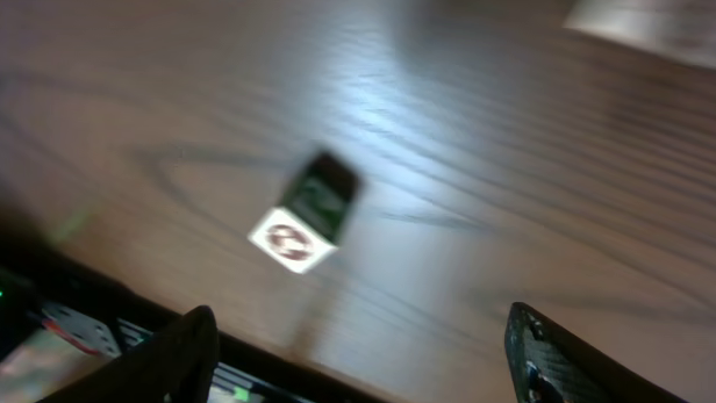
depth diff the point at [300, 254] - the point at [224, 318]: -124 millimetres
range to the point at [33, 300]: 323 millimetres
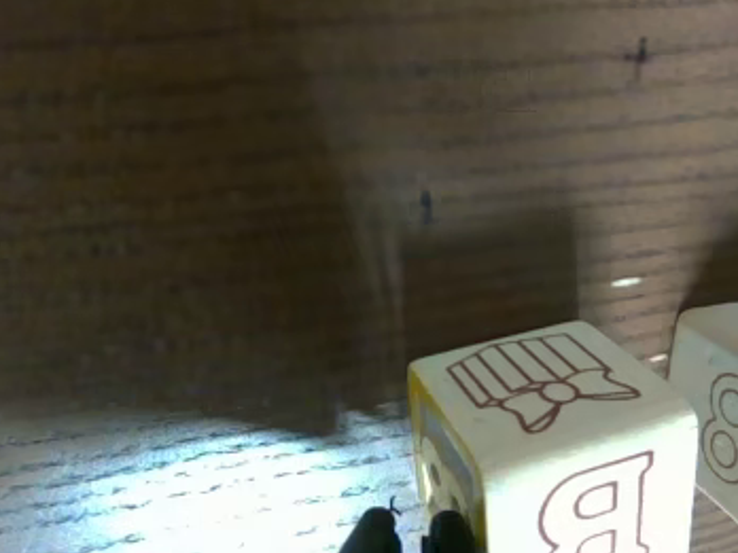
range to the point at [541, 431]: 84 millimetres
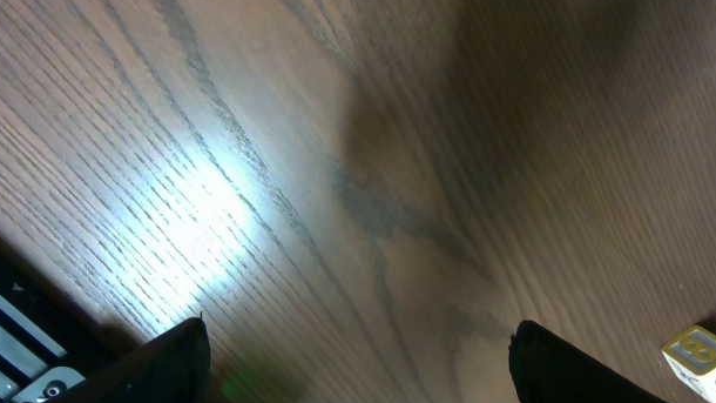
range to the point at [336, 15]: 188 millimetres
